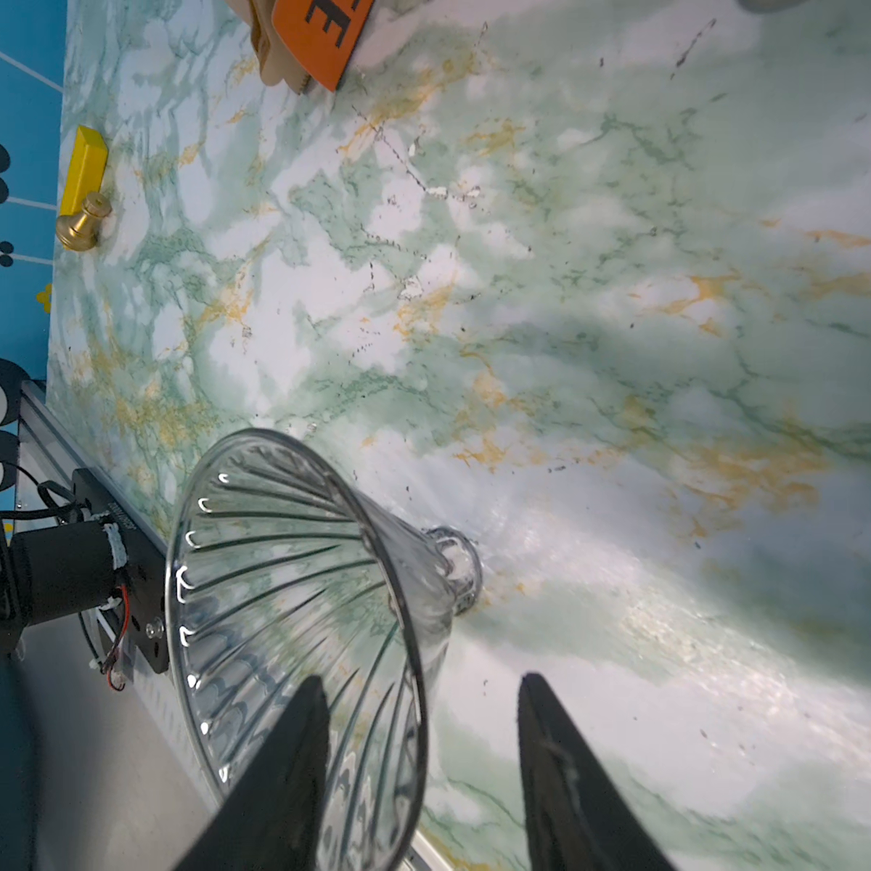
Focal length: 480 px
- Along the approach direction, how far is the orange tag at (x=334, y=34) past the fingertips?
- Counting only the direction the gripper points, the orange tag at (x=334, y=34) is ahead of the jaw tips by 187 mm.
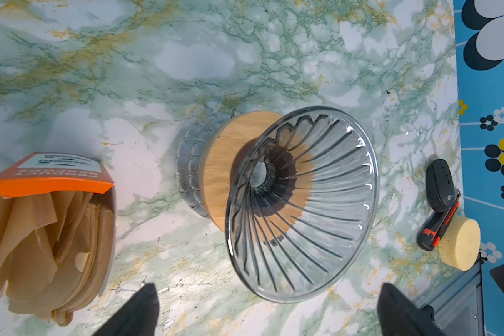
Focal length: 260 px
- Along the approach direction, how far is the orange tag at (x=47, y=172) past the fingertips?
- Counting only the direction the gripper points, the orange tag at (x=47, y=172) is ahead of the jaw tips by 65 mm.
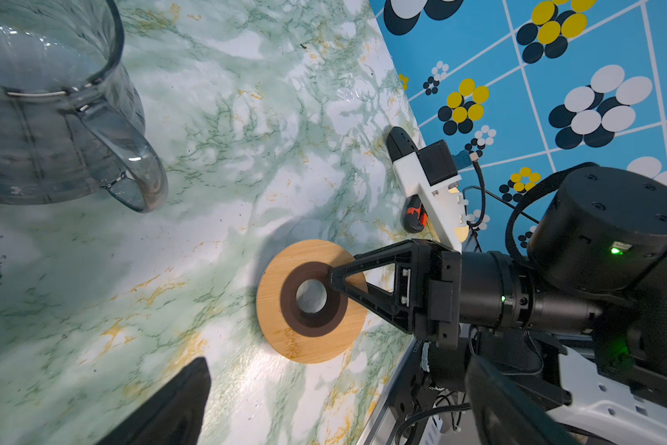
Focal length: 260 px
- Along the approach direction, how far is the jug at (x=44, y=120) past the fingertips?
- Counting only the direction the gripper points, the jug at (x=44, y=120) is ahead of the jaw tips by 54 mm.
